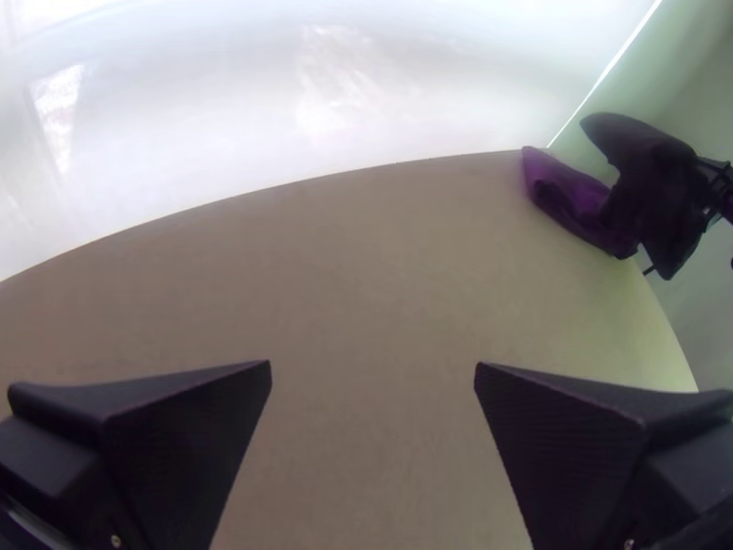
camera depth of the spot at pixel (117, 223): 0.44m.
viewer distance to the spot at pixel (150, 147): 0.38m.
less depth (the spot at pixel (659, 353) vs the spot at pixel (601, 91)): The spot at pixel (659, 353).
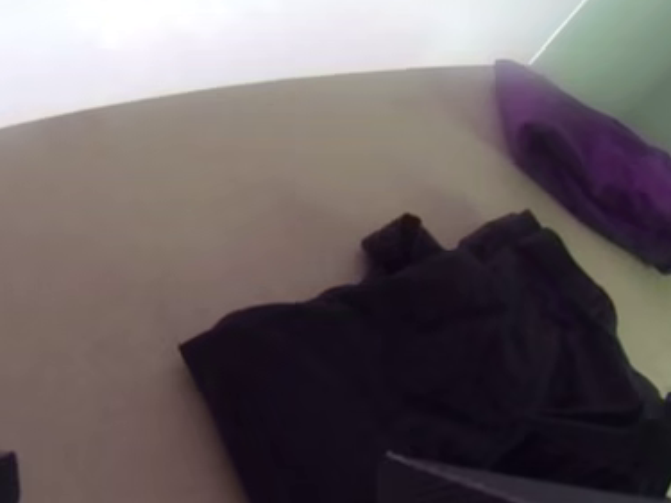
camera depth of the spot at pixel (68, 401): 0.27m.
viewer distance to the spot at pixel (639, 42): 1.29m.
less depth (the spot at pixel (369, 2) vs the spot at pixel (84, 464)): The spot at pixel (84, 464).
